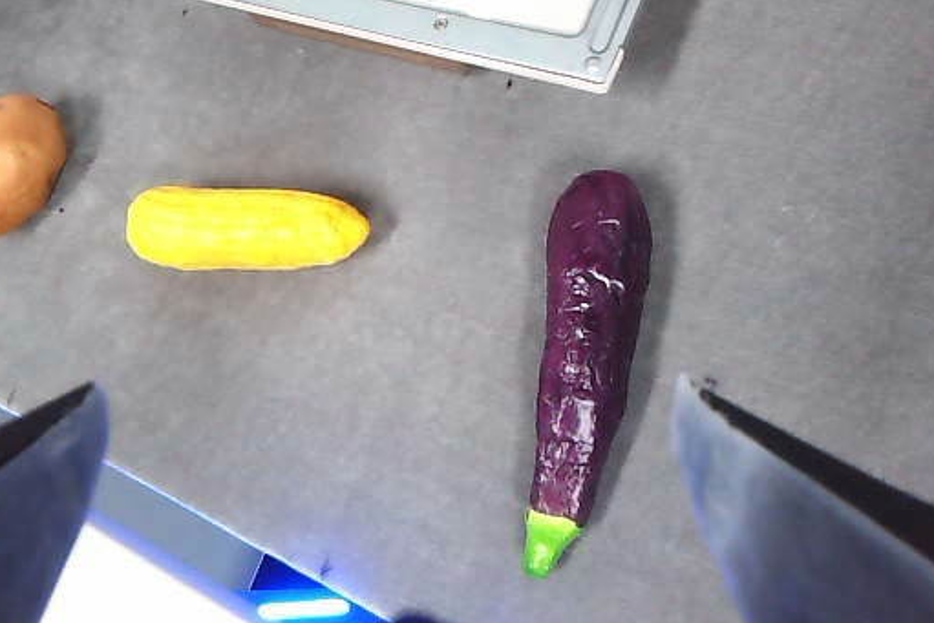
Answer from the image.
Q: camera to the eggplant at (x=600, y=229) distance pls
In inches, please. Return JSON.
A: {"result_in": 13.2}
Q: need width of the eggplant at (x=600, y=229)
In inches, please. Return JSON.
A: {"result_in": 1.4}
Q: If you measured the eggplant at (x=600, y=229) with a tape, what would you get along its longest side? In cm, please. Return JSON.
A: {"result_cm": 15.0}
